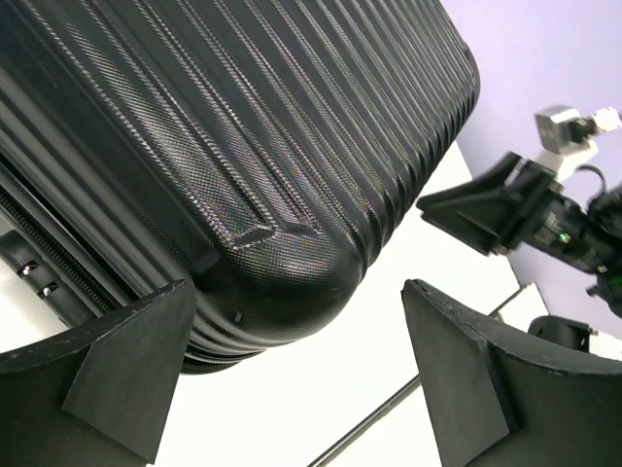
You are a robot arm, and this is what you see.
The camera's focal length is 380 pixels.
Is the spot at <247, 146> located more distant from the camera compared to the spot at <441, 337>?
yes
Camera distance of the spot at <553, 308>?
0.778 m
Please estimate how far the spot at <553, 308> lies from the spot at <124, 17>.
0.886 m
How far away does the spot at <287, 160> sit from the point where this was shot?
0.178 m
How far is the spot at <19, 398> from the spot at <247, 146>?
0.126 m
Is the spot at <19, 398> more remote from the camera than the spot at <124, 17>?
no
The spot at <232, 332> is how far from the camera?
0.170 m
